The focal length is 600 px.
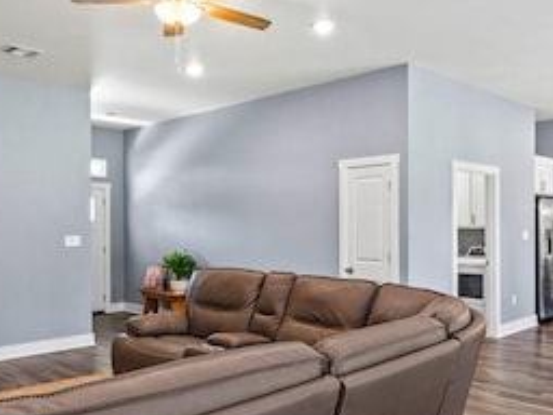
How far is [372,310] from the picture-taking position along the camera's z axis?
3.75 m

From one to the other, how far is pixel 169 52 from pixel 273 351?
4.18 meters

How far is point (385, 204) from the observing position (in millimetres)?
5723

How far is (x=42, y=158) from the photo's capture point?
22.2ft

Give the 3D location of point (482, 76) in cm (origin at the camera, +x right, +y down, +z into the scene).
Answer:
(214, -134, 596)

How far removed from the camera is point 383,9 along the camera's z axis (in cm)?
417

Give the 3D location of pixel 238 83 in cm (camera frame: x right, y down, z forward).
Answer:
(-36, -132, 652)

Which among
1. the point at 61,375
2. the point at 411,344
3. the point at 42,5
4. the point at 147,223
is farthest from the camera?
the point at 147,223

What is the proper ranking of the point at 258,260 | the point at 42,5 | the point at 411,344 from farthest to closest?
the point at 258,260, the point at 42,5, the point at 411,344

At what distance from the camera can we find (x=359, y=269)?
600cm

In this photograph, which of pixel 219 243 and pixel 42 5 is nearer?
pixel 42 5

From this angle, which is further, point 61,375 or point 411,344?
point 61,375

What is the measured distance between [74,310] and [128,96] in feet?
8.29

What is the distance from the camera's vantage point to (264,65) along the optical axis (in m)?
5.79

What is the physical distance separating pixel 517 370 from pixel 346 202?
2.29 meters

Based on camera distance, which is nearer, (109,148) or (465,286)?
(465,286)

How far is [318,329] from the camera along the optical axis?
4.11m

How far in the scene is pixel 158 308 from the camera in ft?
24.8

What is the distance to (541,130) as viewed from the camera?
28.0ft

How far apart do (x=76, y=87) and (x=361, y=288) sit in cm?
444

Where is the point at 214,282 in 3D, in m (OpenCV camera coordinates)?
(-0.47, 0.62, 5.01)

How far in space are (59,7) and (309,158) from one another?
298cm

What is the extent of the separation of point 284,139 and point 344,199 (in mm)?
1211
